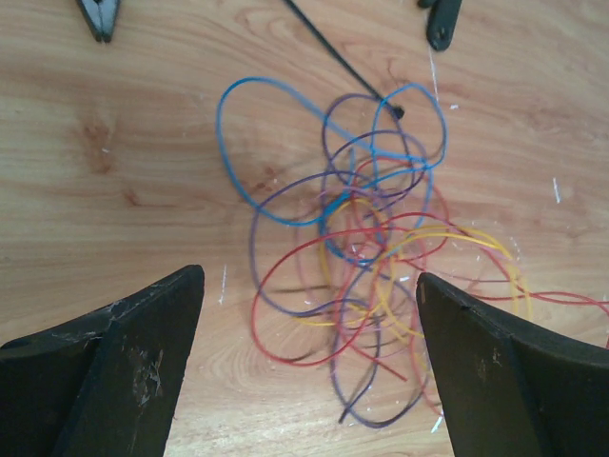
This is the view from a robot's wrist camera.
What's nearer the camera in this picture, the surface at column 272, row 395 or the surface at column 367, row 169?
the surface at column 272, row 395
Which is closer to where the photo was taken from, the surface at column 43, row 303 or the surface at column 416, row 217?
the surface at column 43, row 303
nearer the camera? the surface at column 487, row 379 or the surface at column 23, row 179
the surface at column 487, row 379
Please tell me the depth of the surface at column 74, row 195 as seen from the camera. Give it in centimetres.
17.7cm
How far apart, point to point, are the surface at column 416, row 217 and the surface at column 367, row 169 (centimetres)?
5.5cm
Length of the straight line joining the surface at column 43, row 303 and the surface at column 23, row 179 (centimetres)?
5.7cm
